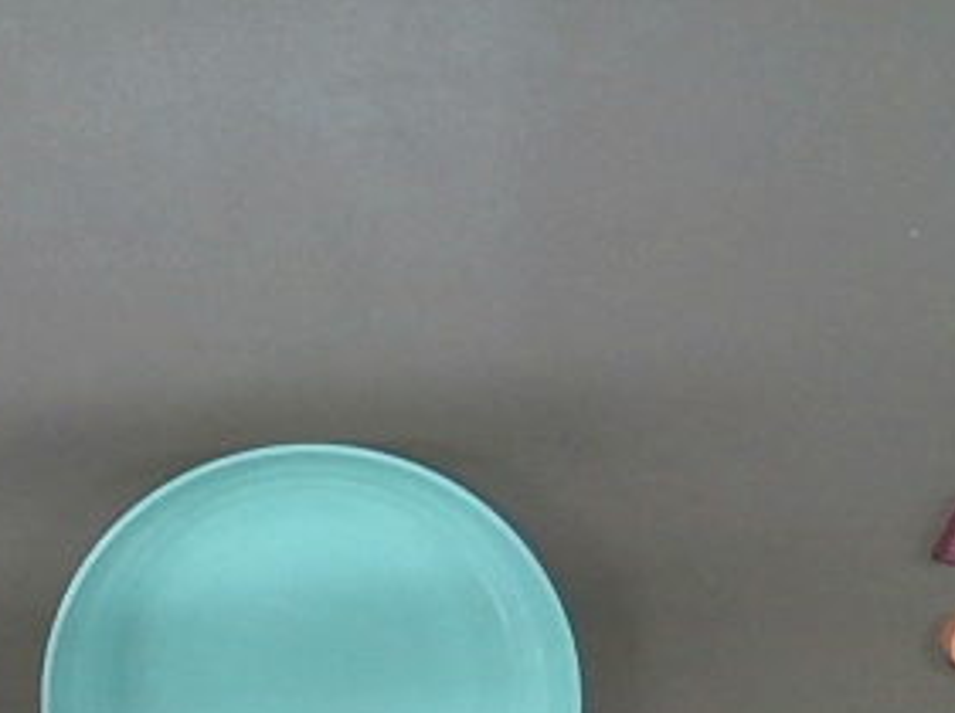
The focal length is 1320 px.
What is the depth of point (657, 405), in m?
0.49
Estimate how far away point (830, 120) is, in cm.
47.8
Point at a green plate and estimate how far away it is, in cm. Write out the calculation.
Position in the image: (310, 684)
Opposite edges: (45, 701), (579, 701)
Size in pixels = 579 - 45 = 534 px
True size ≈ 19.5 cm
Distance from the camera = focal length × true size / size in pixels = 1320 × 19.5 / 534 = 48.2 cm
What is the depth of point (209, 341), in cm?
48.9
